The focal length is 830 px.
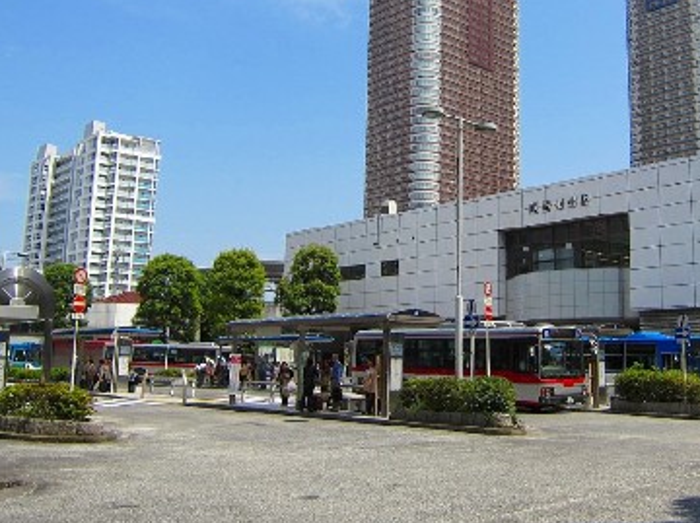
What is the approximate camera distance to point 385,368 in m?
23.3

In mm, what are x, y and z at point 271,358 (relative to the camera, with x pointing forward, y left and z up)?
(53821, 4923, -6165)

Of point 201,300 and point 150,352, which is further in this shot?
point 201,300

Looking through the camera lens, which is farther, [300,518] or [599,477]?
[599,477]

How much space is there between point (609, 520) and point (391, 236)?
55.4 metres

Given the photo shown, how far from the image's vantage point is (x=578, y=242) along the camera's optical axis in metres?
51.9

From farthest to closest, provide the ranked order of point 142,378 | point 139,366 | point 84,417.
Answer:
point 139,366 → point 142,378 → point 84,417

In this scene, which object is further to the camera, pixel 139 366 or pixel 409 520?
pixel 139 366

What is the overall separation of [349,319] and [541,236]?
1287 inches

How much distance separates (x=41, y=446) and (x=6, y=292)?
5.02 metres

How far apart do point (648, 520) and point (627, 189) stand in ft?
141

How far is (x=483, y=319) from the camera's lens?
26390 mm

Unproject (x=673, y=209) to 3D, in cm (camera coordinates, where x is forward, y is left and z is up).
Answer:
(4617, -1866, 302)

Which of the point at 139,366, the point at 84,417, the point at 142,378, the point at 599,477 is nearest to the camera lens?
the point at 599,477

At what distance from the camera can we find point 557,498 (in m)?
9.85

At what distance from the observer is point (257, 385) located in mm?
45577

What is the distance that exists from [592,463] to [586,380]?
1607 cm

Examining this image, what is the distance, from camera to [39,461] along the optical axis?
13.7 metres

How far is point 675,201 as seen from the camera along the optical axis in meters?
46.1

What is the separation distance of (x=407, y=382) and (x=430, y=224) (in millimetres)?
38919

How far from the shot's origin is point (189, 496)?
33.6ft

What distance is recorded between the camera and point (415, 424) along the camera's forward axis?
21.1 m

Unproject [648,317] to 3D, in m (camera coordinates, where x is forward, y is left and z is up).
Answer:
(46.83, -17.32, -3.28)
